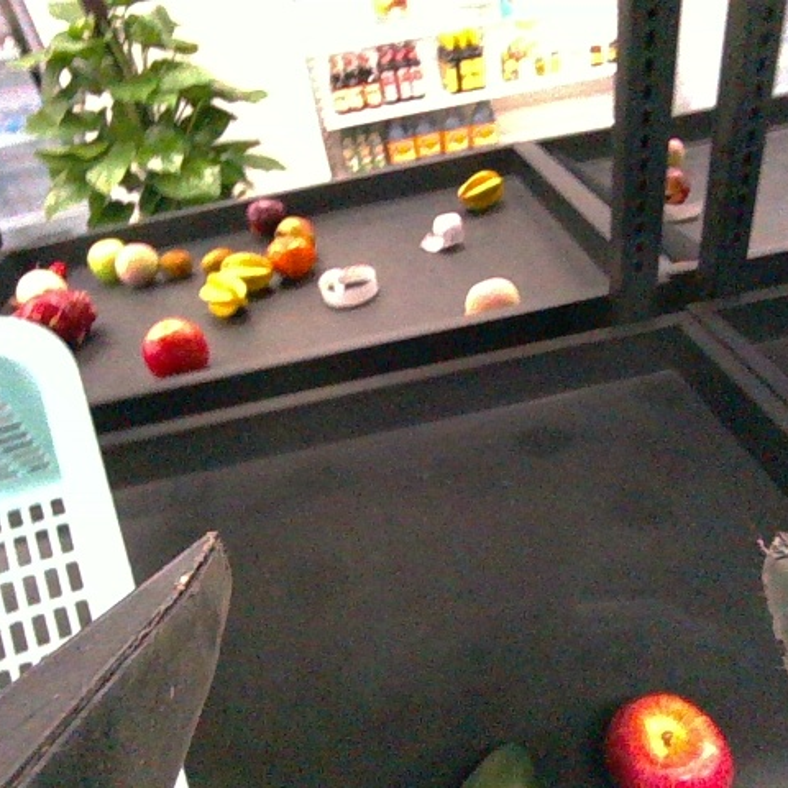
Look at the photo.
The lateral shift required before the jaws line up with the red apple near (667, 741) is 14.7 cm to the right.
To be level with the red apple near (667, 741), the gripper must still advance 17.9 cm.
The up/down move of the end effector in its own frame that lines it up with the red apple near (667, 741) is 33.3 cm down.
